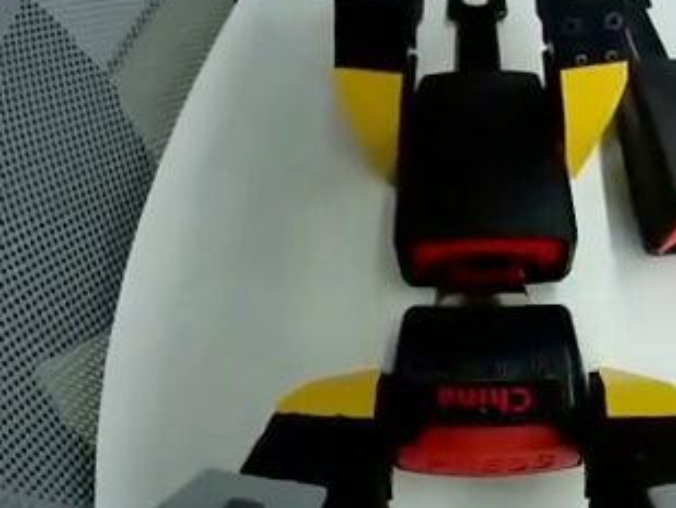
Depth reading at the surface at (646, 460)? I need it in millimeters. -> 62
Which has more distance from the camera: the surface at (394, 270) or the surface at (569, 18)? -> surface at (394, 270)
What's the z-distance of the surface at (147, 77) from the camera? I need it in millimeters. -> 220
